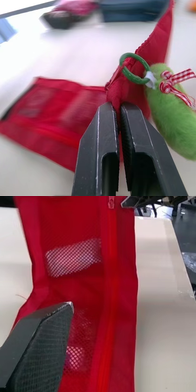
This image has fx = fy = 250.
the pouch at (88,291) depth estimate	15.6 inches
the surface at (159,247) depth estimate	22.1 inches
the surface at (41,209) depth estimate	14.8 inches
the surface at (172,316) depth estimate	15.1 inches
the surface at (50,337) depth estimate	3.2 inches
the surface at (30,321) depth estimate	3.1 inches
